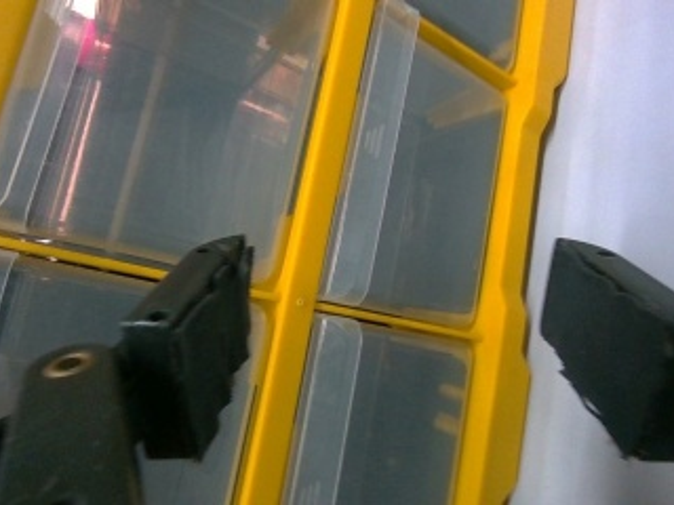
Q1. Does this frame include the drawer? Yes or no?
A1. yes

